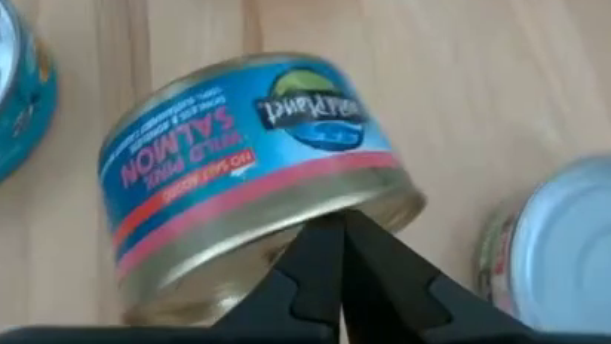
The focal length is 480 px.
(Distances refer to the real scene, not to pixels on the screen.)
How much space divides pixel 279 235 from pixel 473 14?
16.4 centimetres

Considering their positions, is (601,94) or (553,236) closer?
(553,236)

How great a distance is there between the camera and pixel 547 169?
193 mm

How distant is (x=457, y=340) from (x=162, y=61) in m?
0.17

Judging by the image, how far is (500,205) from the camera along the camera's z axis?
0.19m

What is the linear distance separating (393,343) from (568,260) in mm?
107

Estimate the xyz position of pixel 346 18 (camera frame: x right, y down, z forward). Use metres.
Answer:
(0.018, -0.068, 0.207)

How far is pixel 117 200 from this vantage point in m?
0.11

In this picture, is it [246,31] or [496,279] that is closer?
[496,279]

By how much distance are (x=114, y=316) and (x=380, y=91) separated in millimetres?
131

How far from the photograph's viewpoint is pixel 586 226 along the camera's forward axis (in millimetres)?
154

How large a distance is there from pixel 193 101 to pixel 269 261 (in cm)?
4.0

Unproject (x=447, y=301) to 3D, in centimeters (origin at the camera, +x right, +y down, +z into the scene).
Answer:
(1.9, 1.7, 6.6)

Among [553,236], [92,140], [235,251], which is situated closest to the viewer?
[235,251]

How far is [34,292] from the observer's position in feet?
0.55

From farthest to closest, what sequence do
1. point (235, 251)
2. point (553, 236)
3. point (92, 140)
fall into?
1. point (92, 140)
2. point (553, 236)
3. point (235, 251)

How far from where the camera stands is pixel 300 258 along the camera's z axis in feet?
0.26

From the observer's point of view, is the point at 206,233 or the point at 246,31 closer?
the point at 206,233

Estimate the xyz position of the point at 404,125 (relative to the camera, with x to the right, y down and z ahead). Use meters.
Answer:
(0.040, -0.019, 0.194)

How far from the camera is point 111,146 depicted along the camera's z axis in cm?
11.4

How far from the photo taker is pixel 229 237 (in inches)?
3.72

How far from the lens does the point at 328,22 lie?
0.676ft

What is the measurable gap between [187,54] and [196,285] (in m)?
0.12
